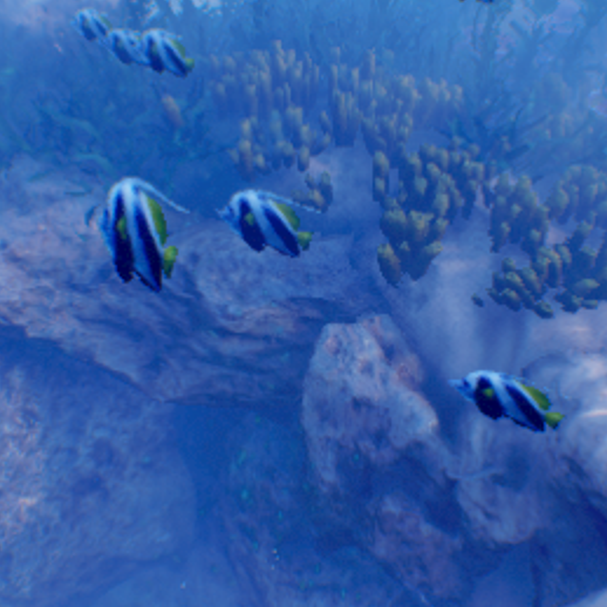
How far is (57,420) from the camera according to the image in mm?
9262

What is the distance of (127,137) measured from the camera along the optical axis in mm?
10027

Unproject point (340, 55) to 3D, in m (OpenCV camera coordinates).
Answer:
(0.60, -3.78, 11.36)

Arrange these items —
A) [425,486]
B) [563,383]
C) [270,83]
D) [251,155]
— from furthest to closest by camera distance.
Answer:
[270,83] > [251,155] > [425,486] > [563,383]

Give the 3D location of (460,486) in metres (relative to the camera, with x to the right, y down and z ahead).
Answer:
(1.53, 1.76, 7.16)

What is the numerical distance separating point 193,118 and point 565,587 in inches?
289

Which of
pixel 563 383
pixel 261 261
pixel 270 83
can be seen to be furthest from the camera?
pixel 270 83

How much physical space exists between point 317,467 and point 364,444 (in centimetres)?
57

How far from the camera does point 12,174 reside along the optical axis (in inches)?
368

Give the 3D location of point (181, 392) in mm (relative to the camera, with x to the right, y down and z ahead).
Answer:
(-1339, 991, 8468)

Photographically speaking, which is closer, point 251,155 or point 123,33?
point 123,33

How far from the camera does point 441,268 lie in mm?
7998

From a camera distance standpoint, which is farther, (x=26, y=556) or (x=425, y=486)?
(x=26, y=556)

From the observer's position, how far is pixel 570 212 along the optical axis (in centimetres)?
901

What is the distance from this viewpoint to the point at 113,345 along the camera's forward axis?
28.4 feet

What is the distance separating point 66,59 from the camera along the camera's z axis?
37.2 ft

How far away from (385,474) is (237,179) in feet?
13.3

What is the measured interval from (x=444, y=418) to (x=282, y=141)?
382 centimetres

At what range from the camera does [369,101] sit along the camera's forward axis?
33.7 feet

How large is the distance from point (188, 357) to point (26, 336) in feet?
6.19

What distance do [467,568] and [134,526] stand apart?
14.9 ft

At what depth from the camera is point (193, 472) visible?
1036 centimetres

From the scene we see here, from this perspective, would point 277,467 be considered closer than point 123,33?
No
